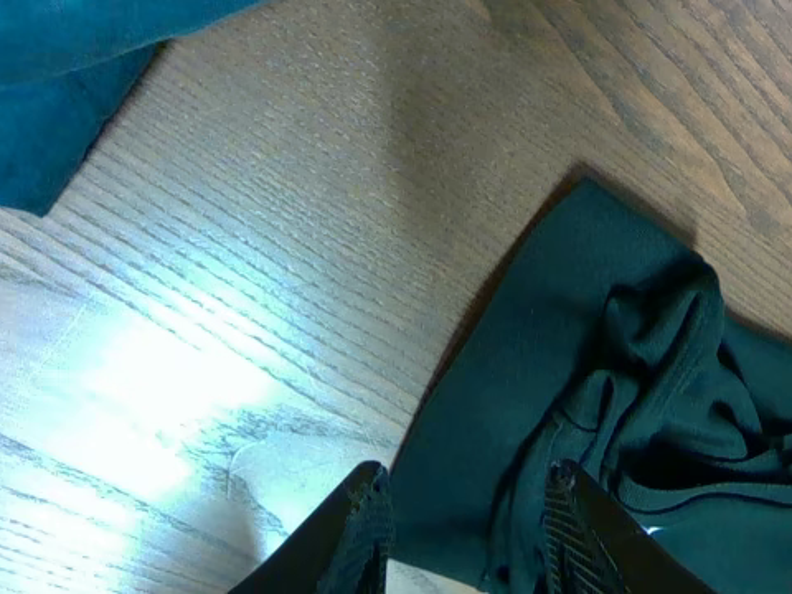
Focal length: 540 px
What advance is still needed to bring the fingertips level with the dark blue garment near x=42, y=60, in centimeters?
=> 8.0
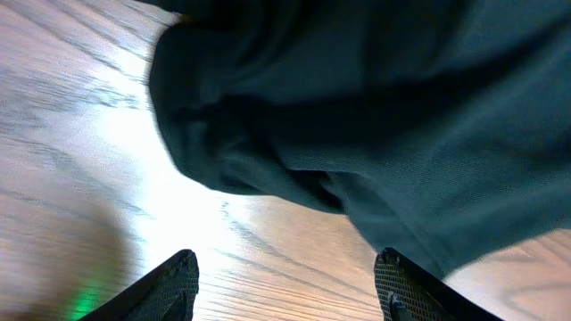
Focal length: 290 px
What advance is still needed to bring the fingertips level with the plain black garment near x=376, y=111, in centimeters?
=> 7.1
